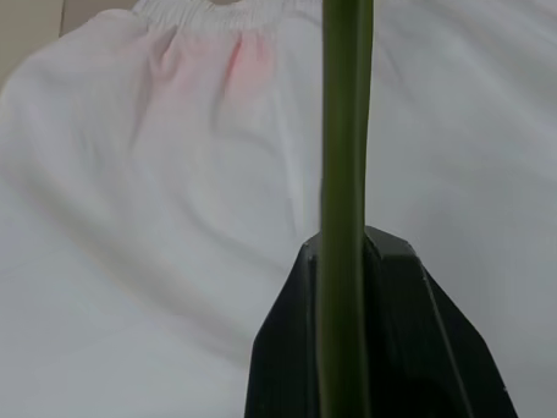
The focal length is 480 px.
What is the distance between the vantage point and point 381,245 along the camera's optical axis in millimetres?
74

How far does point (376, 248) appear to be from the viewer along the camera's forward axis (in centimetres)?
7.3

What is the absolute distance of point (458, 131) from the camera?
0.720ft

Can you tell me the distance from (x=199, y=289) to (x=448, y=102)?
149 mm

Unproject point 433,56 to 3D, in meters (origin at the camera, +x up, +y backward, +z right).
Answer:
(0.076, -0.237, 0.077)

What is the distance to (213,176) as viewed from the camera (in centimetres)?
25.2

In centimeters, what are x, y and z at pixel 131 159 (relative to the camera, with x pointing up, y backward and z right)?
(2.8, -27.5, -8.3)

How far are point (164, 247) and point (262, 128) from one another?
3.13 inches

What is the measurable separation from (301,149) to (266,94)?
0.043 metres

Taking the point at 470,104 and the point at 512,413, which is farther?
the point at 470,104

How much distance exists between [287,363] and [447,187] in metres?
0.171

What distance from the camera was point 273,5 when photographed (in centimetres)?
28.0

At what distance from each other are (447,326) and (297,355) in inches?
0.81

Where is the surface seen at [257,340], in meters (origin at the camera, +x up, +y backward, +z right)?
(-0.018, -0.066, -0.003)

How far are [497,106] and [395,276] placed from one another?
0.180 m

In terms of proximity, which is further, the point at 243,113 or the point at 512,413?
the point at 243,113

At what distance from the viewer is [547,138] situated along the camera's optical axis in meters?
0.205

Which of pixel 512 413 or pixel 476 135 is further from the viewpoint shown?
pixel 476 135

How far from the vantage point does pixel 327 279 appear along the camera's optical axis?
0.071 meters

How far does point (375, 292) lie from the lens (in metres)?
0.067

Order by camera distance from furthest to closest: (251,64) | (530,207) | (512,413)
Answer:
(251,64) > (530,207) > (512,413)

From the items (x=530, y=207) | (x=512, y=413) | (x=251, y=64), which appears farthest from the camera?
(x=251, y=64)

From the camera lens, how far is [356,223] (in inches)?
2.94
